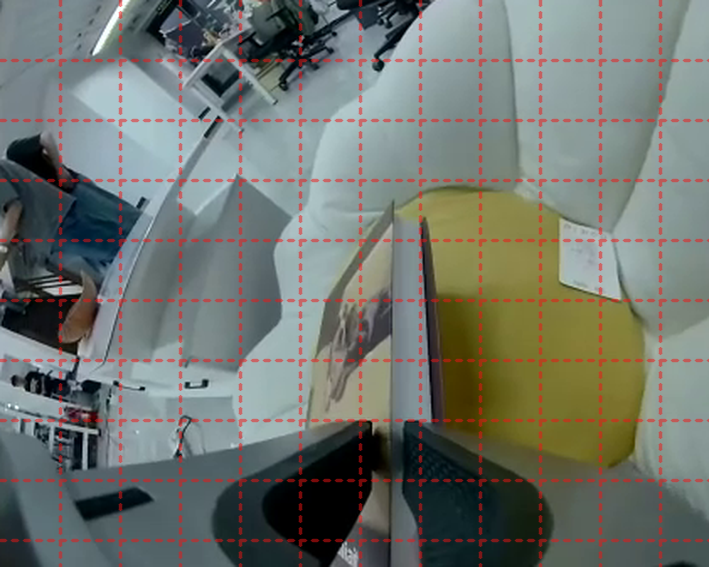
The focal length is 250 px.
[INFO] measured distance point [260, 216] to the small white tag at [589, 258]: 0.660 m.
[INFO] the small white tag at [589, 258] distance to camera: 0.184 m.
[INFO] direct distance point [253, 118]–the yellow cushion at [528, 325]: 3.122 m.
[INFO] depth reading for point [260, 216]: 0.633 m.
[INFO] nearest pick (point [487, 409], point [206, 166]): Point [487, 409].
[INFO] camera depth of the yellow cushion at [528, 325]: 0.187 m.
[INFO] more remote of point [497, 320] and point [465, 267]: Point [465, 267].
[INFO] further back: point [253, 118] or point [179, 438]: Point [253, 118].
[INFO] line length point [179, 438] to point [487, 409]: 1.165 m.
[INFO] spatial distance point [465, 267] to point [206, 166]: 3.491 m.
